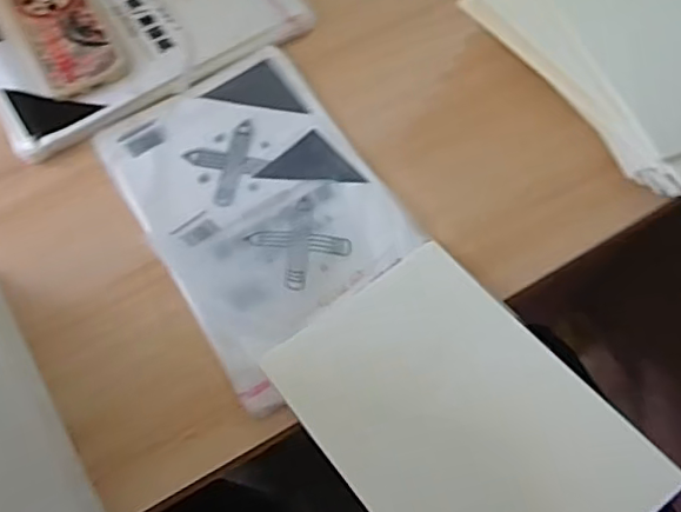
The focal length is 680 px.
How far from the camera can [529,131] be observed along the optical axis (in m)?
0.64

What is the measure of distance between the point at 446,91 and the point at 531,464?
35.3 cm

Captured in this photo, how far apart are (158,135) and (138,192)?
0.211 ft

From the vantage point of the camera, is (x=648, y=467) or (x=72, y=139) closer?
(x=648, y=467)

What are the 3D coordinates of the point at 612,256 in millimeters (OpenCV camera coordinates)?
(461, -2, 1163)

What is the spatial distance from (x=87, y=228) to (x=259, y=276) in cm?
16.8

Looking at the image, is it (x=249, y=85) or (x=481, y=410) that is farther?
(x=249, y=85)

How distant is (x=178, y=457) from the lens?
1.735 ft

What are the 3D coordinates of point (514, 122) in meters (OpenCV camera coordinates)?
(0.167, -0.128, 0.647)

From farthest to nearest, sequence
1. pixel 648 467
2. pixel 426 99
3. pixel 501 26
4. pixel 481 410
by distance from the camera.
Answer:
pixel 426 99, pixel 501 26, pixel 481 410, pixel 648 467

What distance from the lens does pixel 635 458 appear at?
480 mm

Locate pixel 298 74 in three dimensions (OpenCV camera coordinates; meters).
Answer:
(-0.043, -0.184, 0.674)

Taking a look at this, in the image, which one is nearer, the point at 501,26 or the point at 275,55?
the point at 501,26

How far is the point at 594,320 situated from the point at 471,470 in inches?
33.63

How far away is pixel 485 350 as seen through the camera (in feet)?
1.78

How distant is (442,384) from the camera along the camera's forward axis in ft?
1.75

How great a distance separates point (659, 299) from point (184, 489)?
86.5cm

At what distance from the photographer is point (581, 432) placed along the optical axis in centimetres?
50.0

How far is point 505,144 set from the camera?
0.65m

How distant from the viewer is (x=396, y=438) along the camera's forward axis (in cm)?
51.1

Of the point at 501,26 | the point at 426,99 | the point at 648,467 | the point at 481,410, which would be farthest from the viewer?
the point at 426,99

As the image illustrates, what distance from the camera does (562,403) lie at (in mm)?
512
